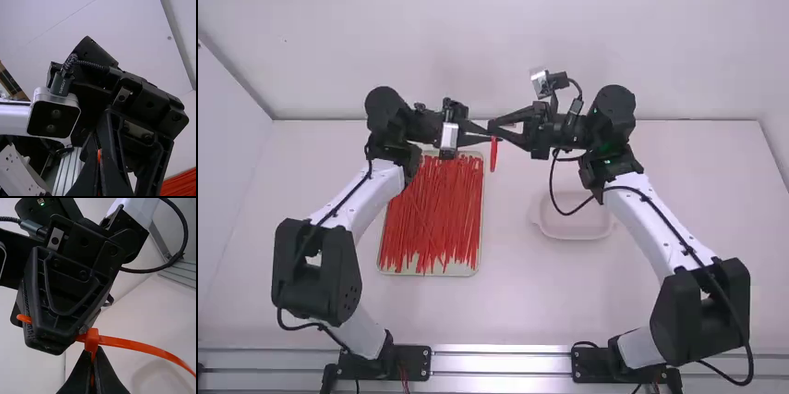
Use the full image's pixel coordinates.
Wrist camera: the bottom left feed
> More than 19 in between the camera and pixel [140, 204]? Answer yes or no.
no
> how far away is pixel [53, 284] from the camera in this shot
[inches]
4.4 in
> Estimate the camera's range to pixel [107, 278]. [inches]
4.9 in
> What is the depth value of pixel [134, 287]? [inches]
38.0 in
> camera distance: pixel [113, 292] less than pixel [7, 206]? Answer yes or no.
no
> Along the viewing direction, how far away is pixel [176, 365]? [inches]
17.7 in
